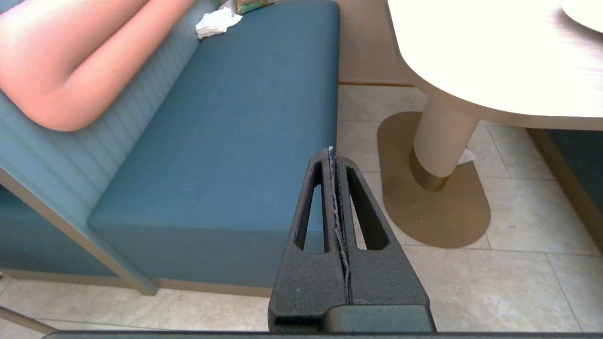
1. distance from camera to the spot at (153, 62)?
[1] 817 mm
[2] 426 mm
[1]
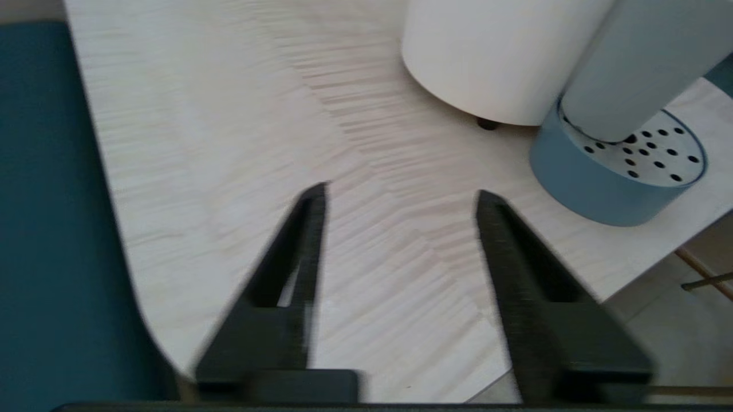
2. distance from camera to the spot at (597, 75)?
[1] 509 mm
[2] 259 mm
[2]
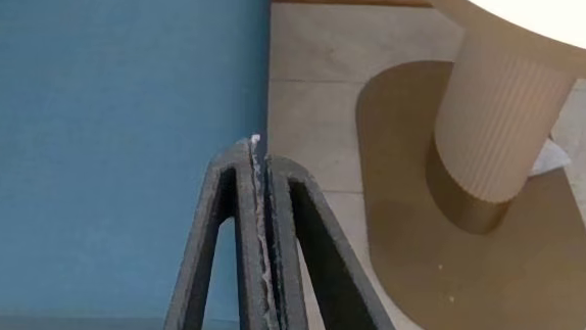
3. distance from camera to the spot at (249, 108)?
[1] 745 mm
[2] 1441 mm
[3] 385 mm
[1]
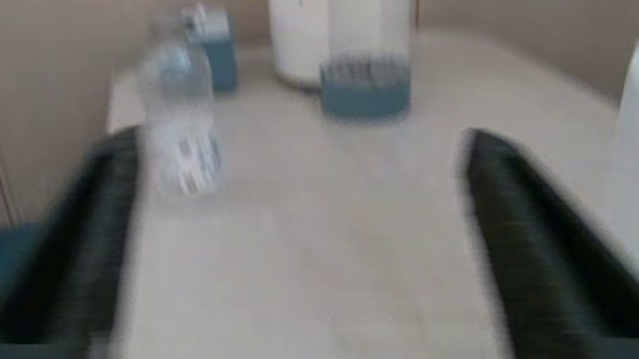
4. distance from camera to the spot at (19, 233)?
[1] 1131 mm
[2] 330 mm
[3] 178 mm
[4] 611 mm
[1]
